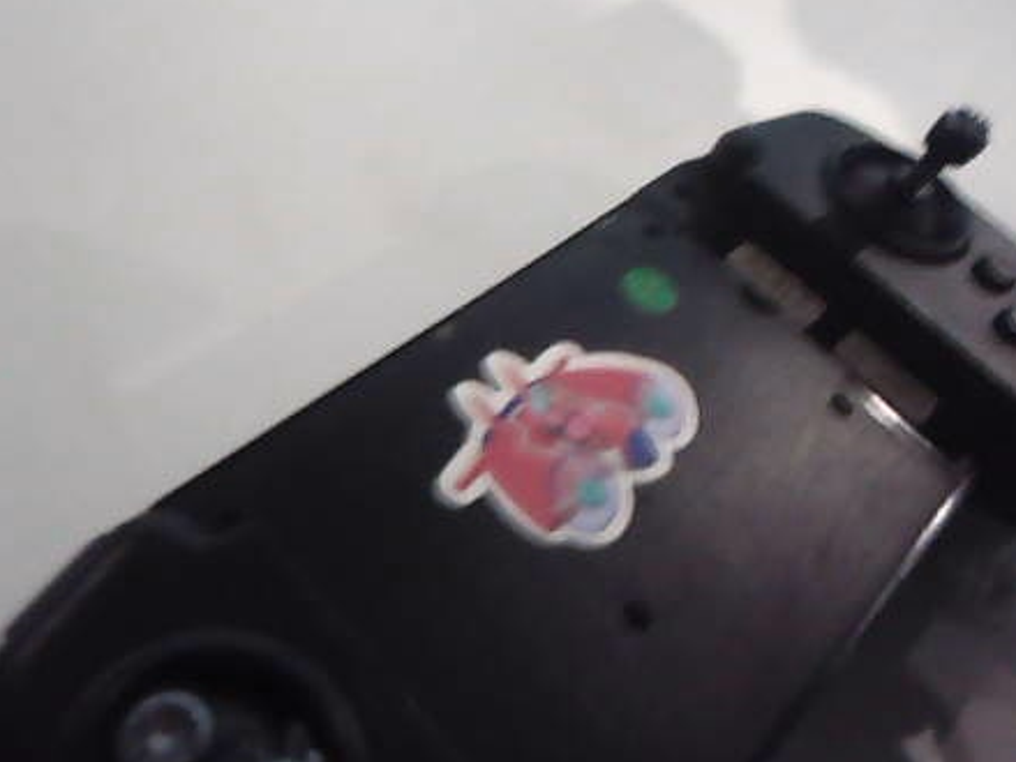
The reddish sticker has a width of 35 mm.
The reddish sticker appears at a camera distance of 168 mm.
